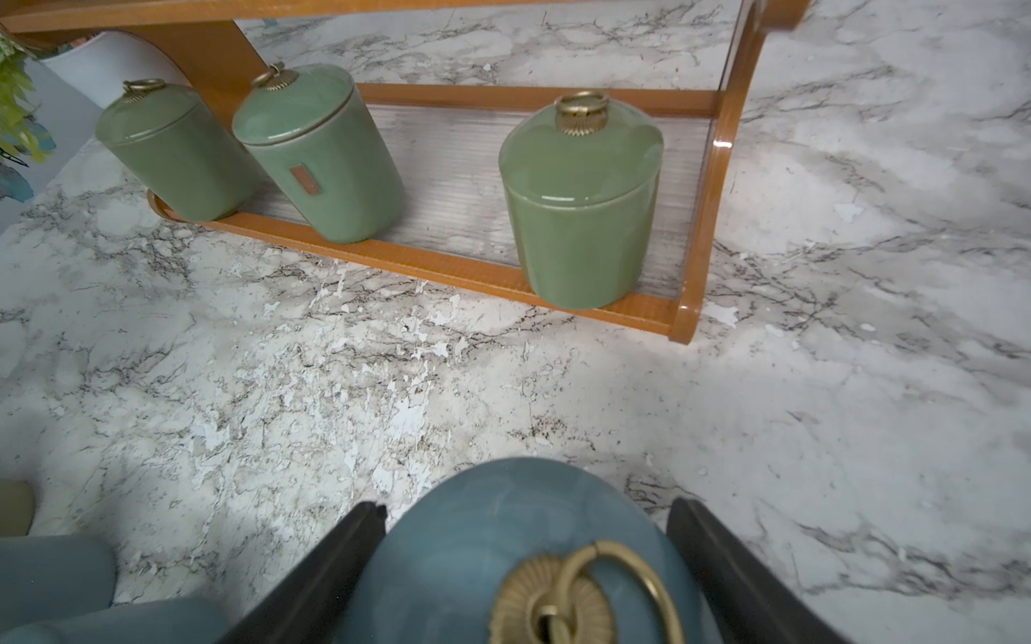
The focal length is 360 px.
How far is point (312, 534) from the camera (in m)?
0.22
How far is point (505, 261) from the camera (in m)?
0.27
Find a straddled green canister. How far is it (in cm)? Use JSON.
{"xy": [581, 157], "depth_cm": 15.2}
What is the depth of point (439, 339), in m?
0.25
